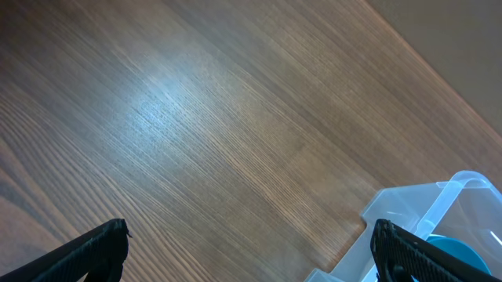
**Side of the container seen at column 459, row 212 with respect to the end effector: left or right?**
Right.

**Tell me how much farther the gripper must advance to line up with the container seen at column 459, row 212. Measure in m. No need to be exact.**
0.18 m.

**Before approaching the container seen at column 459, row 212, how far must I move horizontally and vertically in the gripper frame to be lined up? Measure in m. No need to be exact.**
Right by 0.27 m, down by 0.15 m.

